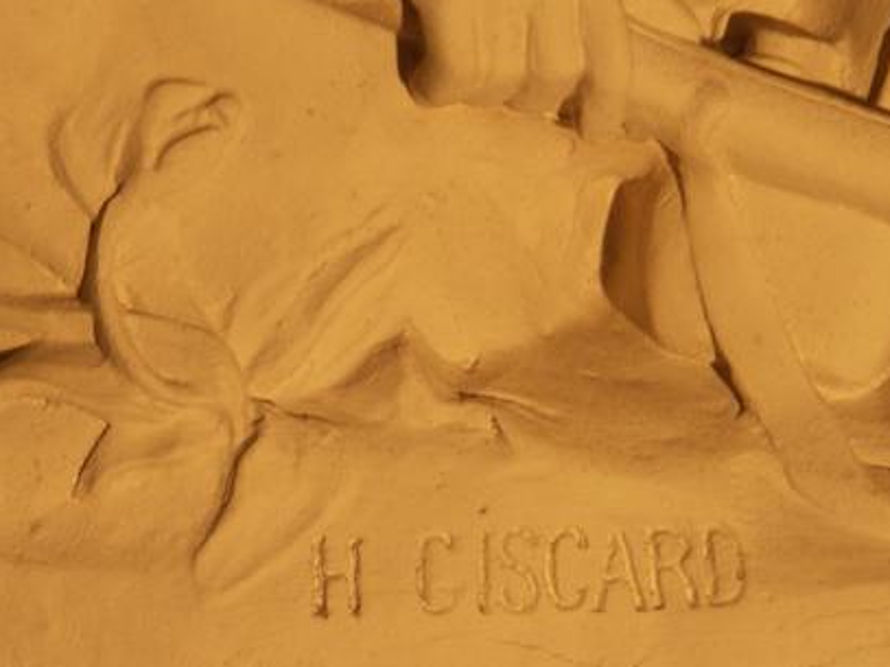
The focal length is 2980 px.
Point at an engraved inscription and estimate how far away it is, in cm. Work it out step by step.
Location: (554, 569)
Edges: (313, 574), (746, 565)
Span in pixels = √((746 - 313)² + (574 - 565)²) = 433 px
Actual span ≈ 9.0 cm
Distance = focal length · actual span / span in pixels = 2980 · 9.0 / 433 = 61.9 cm
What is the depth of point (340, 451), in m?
0.622
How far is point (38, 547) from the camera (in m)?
0.620
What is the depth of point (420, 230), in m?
0.648
